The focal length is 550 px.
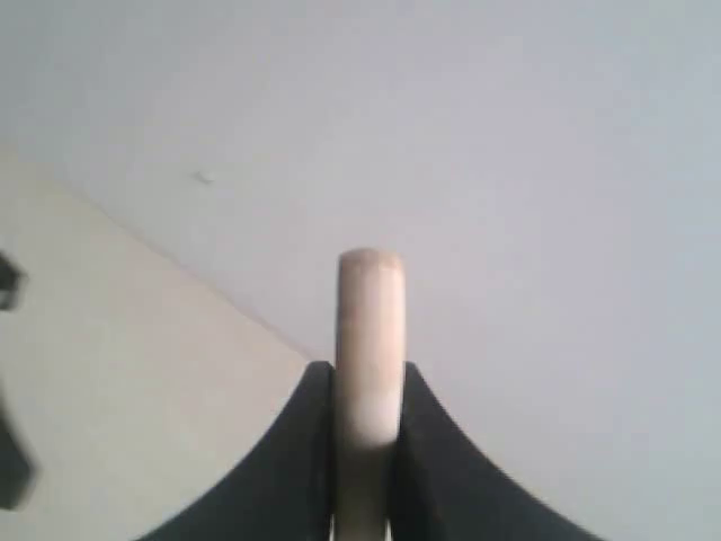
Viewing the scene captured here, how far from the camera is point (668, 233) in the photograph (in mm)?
418

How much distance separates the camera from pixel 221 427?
1.685 ft

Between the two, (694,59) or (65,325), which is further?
(65,325)

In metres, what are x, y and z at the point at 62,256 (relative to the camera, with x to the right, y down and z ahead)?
(-0.321, 0.008, 0.607)

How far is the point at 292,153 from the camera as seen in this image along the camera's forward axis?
21.56 inches

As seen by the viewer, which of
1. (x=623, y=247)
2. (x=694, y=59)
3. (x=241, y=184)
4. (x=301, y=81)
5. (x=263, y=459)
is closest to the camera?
(x=263, y=459)

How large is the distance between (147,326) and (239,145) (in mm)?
209

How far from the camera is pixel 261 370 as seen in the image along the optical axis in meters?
0.59

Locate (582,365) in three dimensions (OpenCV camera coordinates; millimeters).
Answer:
(195, 102, 487)

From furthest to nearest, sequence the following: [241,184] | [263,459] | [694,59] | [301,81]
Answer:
[241,184] → [301,81] → [694,59] → [263,459]

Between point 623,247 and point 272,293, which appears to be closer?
point 623,247

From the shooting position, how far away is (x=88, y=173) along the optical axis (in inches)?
27.07

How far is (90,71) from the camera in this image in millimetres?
634

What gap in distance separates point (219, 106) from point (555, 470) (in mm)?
490

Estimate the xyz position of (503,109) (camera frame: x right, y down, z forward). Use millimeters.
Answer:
(114, -110, 441)

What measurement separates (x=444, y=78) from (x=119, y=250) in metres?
0.42

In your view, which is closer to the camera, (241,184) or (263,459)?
(263,459)

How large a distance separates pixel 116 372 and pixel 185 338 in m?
0.08

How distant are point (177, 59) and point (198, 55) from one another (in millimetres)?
29

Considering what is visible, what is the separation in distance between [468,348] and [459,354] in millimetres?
12

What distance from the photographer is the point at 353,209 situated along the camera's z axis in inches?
21.13

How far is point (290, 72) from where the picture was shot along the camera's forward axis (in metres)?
0.52

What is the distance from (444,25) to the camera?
1.435 ft
